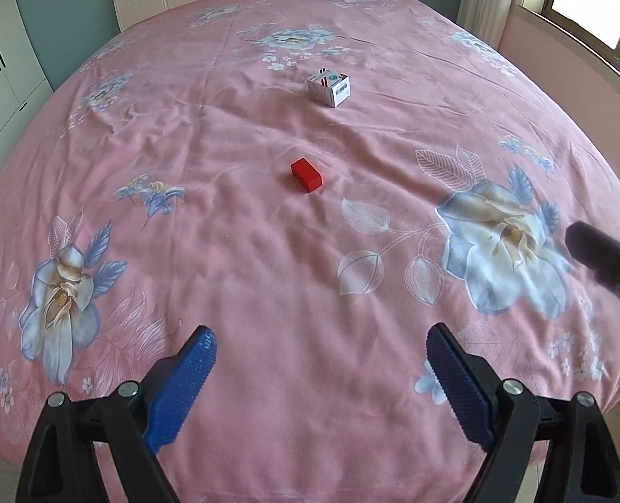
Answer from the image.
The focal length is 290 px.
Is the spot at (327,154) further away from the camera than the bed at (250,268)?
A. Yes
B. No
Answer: A
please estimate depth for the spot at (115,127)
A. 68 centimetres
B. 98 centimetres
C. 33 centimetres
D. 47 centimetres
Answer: D
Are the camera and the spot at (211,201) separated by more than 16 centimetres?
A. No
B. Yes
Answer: B
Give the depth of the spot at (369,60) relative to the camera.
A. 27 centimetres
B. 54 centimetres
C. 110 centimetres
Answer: B
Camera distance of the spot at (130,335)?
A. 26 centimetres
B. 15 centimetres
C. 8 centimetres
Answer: A
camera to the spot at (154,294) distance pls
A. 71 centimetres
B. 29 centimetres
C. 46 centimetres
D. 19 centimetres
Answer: B
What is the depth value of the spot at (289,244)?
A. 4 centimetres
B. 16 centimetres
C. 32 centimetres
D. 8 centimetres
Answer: C
